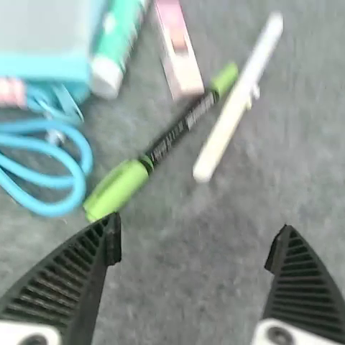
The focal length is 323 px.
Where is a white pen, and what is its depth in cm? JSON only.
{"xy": [237, 97], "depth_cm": 21.0}
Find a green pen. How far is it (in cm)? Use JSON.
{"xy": [157, 154], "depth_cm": 18.6}
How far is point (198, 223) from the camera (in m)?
0.191
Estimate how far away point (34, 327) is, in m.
0.074
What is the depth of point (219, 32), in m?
0.232
